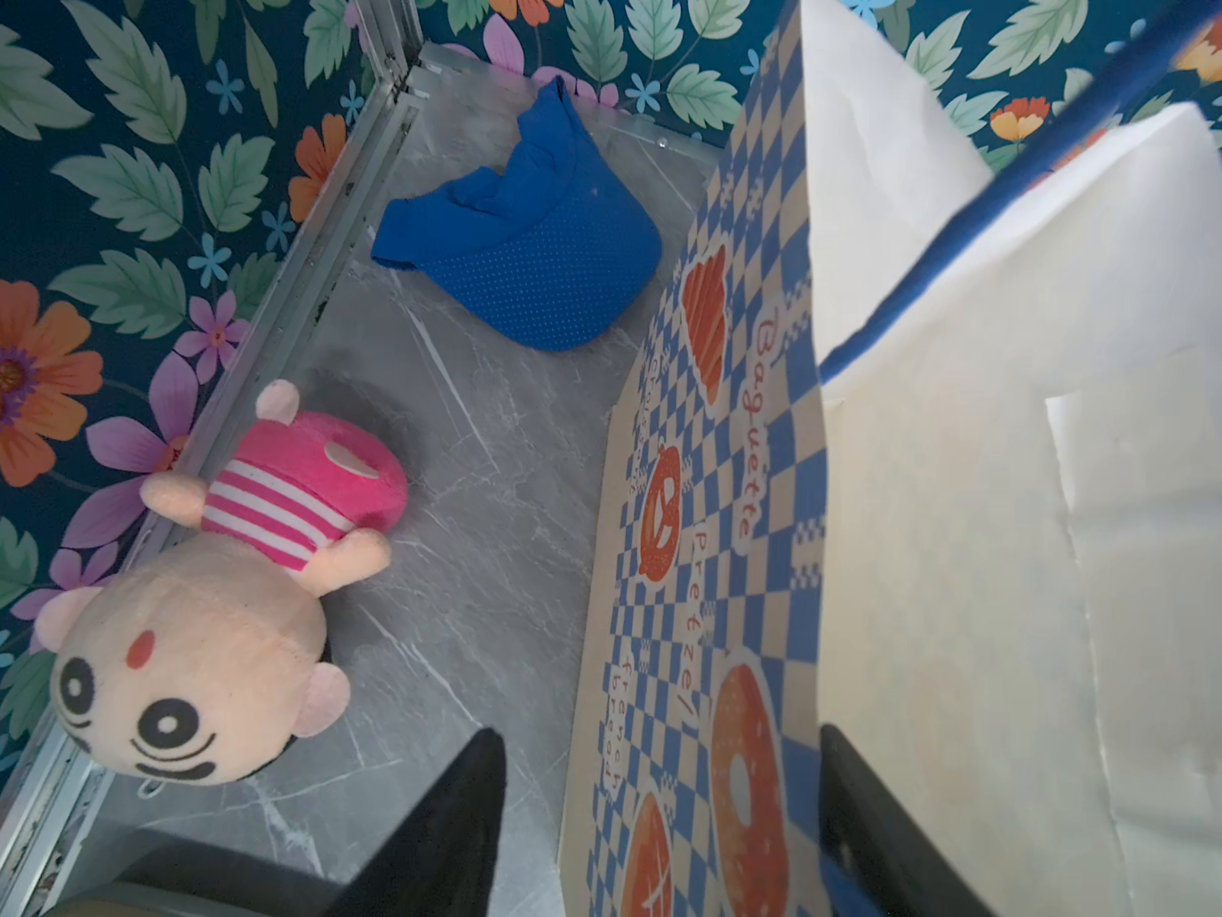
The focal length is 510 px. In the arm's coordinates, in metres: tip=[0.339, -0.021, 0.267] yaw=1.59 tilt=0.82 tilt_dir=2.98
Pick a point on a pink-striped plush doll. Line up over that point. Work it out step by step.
Pink-striped plush doll: at (219, 604)
Going straight down, the gripper lands at: (597, 699)
Error right in the picture ≈ -0.170 m
Error up in the picture ≈ 0.039 m
Picture right, in the arm's axes = (cos(yaw), sin(yaw)) = (cos(1.59), sin(1.59)) = (-0.019, 1.000)
Picture up, in the arm's axes = (-sin(yaw), cos(yaw)) = (-1.000, -0.019)
Move = error right × picture right + error up × picture up = -0.170 × (-0.019, 1.000) + 0.039 × (-1.000, -0.019) = (-0.036, -0.171) m
Goal = tip + move = (0.339, -0.021) + (-0.036, -0.171) = (0.303, -0.192) m
Distance to move = √((-0.036)² + (-0.171)²) = 0.175 m
Lined up before moving (within 0.02 m)? 0.175 ≥ 0.02, so no
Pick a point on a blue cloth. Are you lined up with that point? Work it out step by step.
Blue cloth: at (529, 247)
Going straight down, the gripper lands at: (597, 699)
Error right in the picture ≈ -0.052 m
Error up in the picture ≈ 0.272 m
Picture right, in the arm's axes = (cos(yaw), sin(yaw)) = (cos(1.59), sin(1.59)) = (-0.019, 1.000)
Picture up, in the arm's axes = (-sin(yaw), cos(yaw)) = (-1.000, -0.019)
Move = error right × picture right + error up × picture up = -0.052 × (-0.019, 1.000) + 0.272 × (-1.000, -0.019) = (-0.271, -0.057) m
Goal = tip + move = (0.339, -0.021) + (-0.271, -0.057) = (0.068, -0.078) m
Distance to move = √((-0.271)² + (-0.057)²) = 0.277 m
Lined up (within 0.02 m)? 0.277 ≥ 0.02, so no
